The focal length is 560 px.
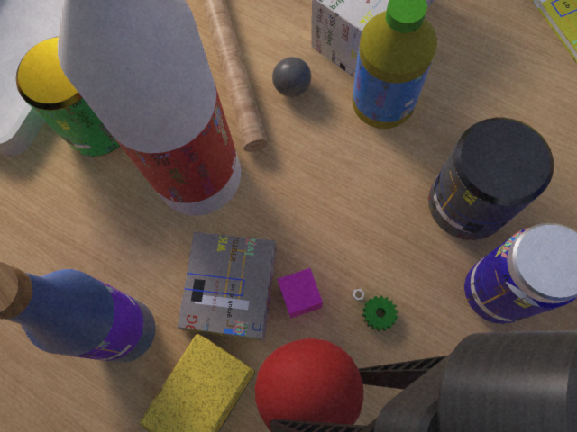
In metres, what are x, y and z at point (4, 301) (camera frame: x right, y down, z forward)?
(-0.155, 0.047, 0.299)

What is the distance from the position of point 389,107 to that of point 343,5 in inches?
4.05

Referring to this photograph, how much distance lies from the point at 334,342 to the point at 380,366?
0.175m

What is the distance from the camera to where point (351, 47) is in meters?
0.546

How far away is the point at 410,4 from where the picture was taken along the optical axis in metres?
0.440

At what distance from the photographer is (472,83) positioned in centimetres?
58.3

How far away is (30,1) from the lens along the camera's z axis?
634mm

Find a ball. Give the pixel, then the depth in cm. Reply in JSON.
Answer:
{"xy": [291, 76], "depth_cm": 55.2}

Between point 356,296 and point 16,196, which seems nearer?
point 356,296

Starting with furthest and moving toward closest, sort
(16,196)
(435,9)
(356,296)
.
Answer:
1. (435,9)
2. (16,196)
3. (356,296)

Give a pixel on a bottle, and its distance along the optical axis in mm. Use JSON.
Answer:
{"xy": [393, 63], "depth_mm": 468}

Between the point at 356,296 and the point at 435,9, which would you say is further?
the point at 435,9

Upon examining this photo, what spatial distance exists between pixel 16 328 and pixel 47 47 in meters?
0.265

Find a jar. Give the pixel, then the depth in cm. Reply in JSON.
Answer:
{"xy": [531, 274], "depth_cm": 39.6}

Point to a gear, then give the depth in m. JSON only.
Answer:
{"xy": [385, 308], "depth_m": 0.508}

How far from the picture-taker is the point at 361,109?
55.6cm

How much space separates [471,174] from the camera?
1.438 ft

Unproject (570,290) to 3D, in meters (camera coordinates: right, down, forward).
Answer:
(0.190, 0.050, 0.392)

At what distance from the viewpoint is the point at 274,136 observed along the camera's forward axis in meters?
0.575

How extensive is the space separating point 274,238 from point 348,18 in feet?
0.706

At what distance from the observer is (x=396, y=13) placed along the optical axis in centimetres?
43.9
